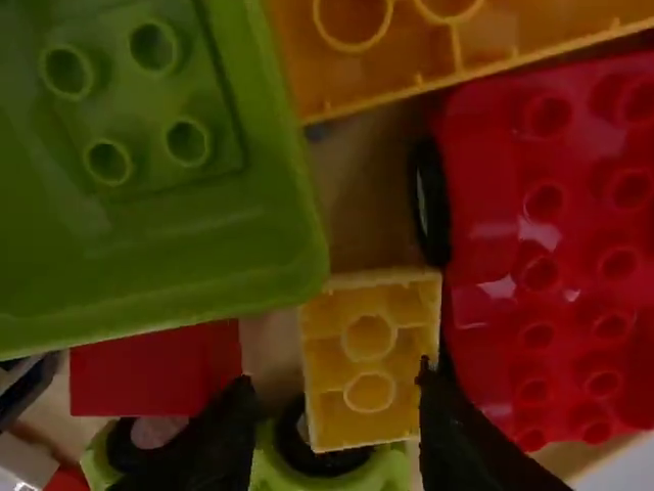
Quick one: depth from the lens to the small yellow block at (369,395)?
around 0.095 m
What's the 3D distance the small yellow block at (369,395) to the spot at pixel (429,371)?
around 0.016 m
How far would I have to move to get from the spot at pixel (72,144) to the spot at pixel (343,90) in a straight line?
around 0.047 m
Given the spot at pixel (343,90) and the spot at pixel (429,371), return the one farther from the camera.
the spot at pixel (429,371)
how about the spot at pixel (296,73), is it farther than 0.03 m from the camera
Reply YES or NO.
YES
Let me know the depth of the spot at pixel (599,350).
around 0.090 m
